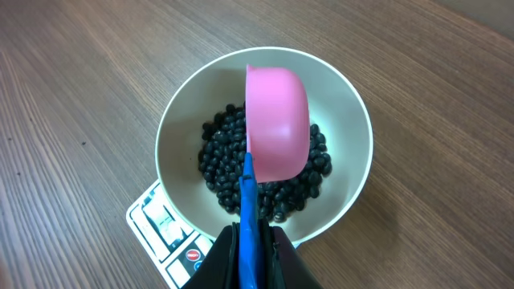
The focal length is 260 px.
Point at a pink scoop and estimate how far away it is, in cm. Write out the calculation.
Pixel: (277, 107)
Edges: (247, 124), (309, 121)
Size in pixels = √((309 - 247)² + (124 - 121)²) = 62 px
Real size ≈ 3.4 cm
Depth = focal length × real size / size in pixels = 260 × 3.4 / 62 = 14.3 cm
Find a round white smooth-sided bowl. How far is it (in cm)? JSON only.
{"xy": [213, 88], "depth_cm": 24.9}
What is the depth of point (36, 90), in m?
0.398
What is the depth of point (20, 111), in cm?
38.7
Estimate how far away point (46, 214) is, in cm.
31.7
